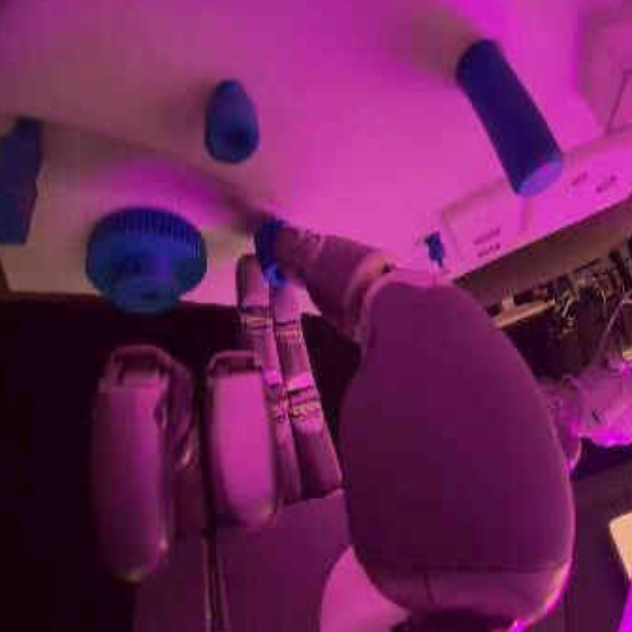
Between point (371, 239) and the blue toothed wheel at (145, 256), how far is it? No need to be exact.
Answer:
Estimated: 13 centimetres.
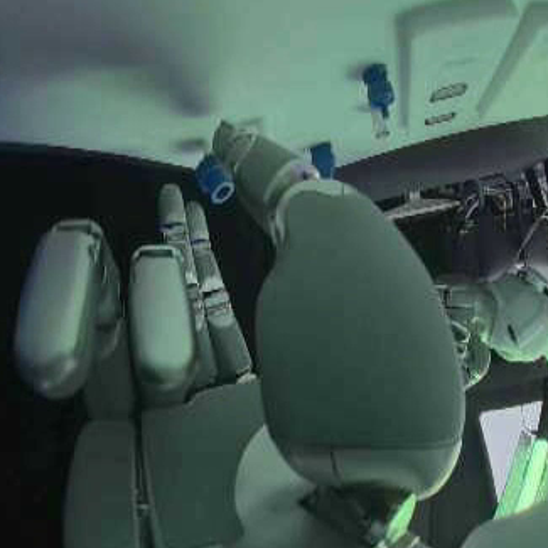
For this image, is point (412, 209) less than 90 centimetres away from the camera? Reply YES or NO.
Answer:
NO
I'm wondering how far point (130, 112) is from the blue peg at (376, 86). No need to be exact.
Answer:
Straight line: 12 centimetres.
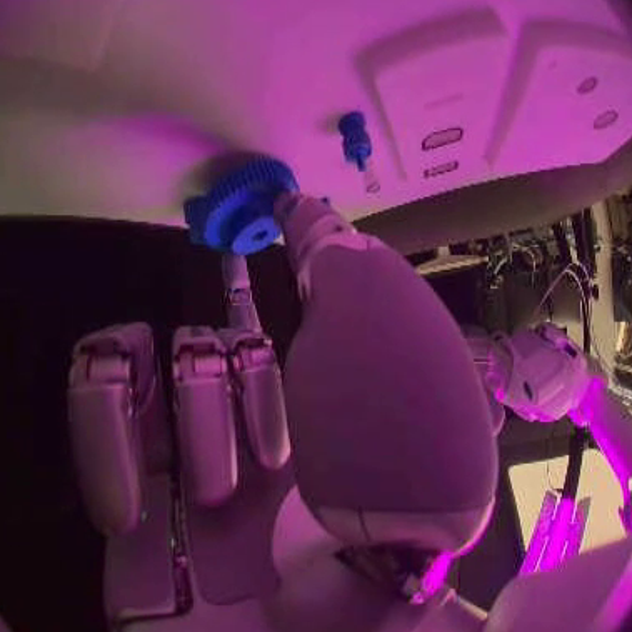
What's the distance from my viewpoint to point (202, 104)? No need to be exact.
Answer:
I'd estimate 6 centimetres.
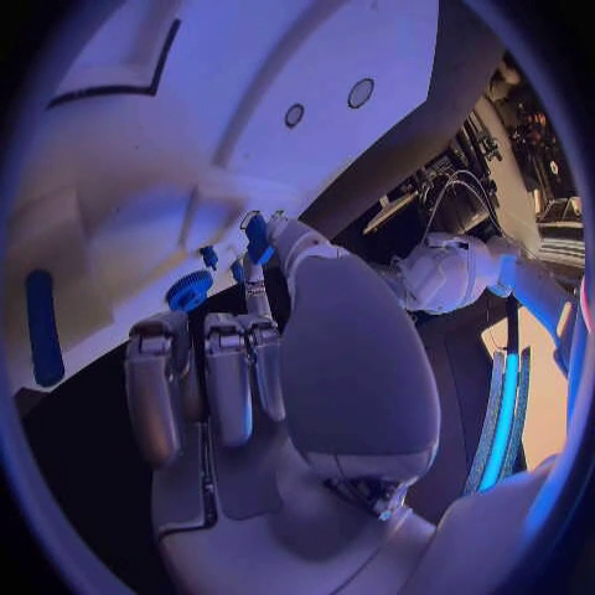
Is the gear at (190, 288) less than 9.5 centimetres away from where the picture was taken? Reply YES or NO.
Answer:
NO
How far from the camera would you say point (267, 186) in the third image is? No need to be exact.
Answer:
11 centimetres from the camera.
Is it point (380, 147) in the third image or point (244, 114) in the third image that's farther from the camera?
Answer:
The more distant is point (380, 147) in the third image.
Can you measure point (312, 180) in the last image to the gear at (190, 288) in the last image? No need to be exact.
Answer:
That's roughly 16 centimetres.
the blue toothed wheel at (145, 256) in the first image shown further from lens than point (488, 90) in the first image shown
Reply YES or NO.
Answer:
YES
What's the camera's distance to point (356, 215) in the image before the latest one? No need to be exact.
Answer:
Estimated at 23 centimetres.
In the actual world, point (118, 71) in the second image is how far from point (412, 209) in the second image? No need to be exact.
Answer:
Around 164 centimetres, point to point.
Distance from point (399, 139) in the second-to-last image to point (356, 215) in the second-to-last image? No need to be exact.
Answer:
Around 13 centimetres, point to point.
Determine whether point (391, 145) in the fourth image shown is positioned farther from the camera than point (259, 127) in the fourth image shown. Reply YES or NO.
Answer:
YES
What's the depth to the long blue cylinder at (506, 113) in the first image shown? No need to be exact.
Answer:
Depth: 5 centimetres.
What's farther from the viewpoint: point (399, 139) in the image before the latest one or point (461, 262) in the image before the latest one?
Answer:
Point (461, 262) in the image before the latest one lies farther out.
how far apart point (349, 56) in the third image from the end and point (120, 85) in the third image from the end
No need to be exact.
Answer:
Around 10 centimetres.
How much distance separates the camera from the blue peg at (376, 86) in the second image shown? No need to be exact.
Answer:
Depth: 9 centimetres.
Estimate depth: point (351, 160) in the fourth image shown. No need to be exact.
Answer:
Roughly 16 centimetres.
